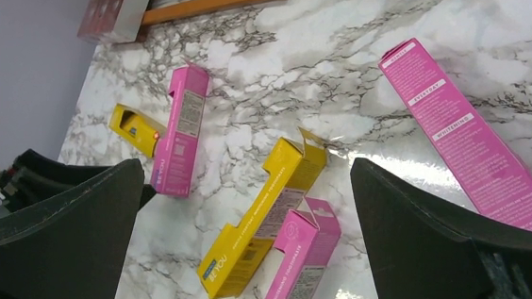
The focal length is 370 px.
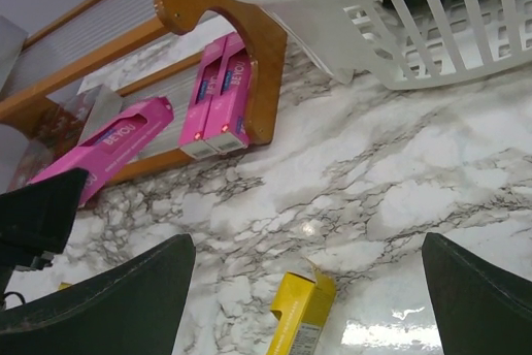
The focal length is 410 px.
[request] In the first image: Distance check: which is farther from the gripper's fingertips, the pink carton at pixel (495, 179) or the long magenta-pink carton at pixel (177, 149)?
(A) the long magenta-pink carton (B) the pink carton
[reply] (A) the long magenta-pink carton
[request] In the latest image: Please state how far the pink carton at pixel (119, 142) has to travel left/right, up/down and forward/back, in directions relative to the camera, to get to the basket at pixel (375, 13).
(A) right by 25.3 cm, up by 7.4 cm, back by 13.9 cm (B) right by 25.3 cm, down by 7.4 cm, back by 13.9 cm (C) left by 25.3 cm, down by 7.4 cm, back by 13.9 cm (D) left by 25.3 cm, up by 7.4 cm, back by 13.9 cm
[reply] (A) right by 25.3 cm, up by 7.4 cm, back by 13.9 cm
